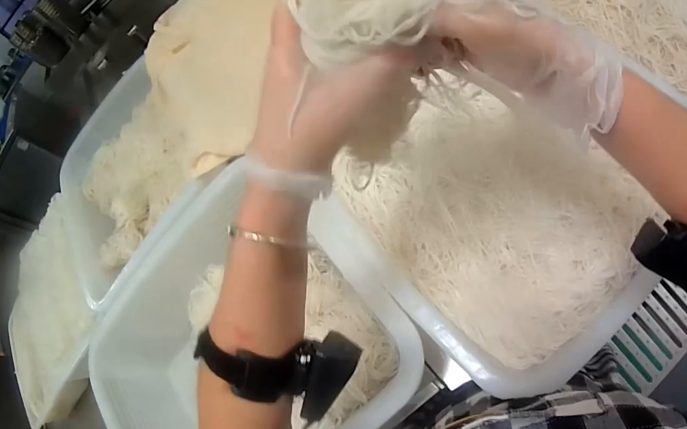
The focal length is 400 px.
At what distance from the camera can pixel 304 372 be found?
264 millimetres

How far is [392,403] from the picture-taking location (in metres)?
0.40

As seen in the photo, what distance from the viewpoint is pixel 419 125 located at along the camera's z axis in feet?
1.57

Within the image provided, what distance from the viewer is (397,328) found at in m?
0.42

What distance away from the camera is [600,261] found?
360 mm

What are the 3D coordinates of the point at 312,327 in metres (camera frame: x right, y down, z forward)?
(-0.049, 0.166, 0.574)

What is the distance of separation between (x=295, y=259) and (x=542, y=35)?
19.5 centimetres

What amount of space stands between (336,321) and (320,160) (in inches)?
15.76

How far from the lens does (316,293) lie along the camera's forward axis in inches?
23.65

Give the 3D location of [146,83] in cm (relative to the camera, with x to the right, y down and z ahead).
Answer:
(-49.3, -32.5, 85.8)

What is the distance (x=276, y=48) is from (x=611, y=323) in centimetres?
40.5

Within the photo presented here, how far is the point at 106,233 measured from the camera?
78.6 centimetres

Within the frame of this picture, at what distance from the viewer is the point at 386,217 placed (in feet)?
1.62

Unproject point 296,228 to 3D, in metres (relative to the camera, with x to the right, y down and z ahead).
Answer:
(-0.028, 0.008, 0.238)

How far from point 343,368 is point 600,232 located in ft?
1.01

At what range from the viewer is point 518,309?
400mm
